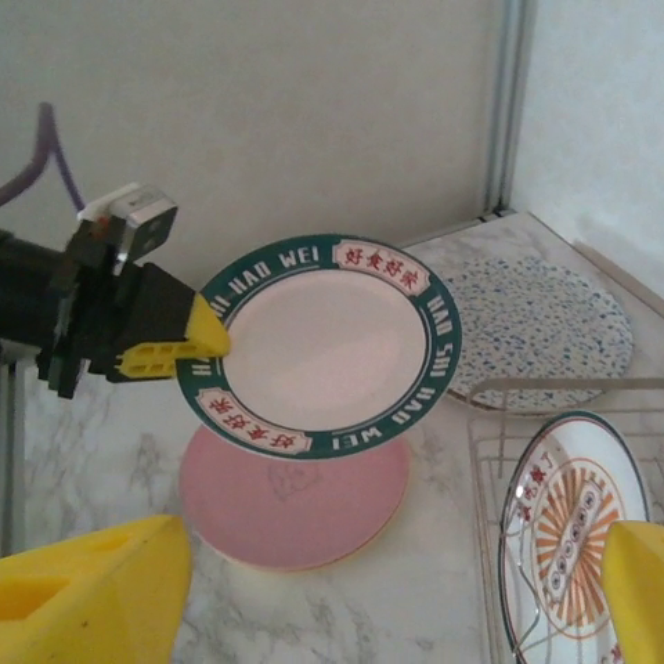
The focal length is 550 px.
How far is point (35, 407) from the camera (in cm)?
58.1
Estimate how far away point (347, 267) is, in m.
0.393
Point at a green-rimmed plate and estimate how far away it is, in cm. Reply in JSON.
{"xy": [321, 346], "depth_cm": 36.1}
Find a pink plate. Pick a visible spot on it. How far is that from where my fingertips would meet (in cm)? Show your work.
Where the fingertips would meet: pixel (396, 546), depth ≈ 9.3 cm
Pink plate: pixel (296, 505), depth ≈ 47.1 cm
Forward = object depth - fingertip depth = 47.1 - 9.3 = 37.8 cm
Right of the fingertips ≈ -8.4 cm
Down from the fingertips ≈ 11.0 cm
Straight-line distance = sqrt(forward^2 + right^2 + down^2) = sqrt(37.8^2 + (-8.4)^2 + 11.0^2) = 40.3 cm
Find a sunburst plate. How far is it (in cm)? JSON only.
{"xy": [573, 533], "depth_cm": 36.5}
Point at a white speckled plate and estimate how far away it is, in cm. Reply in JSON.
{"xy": [545, 325], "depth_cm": 62.4}
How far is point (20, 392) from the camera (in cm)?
59.7
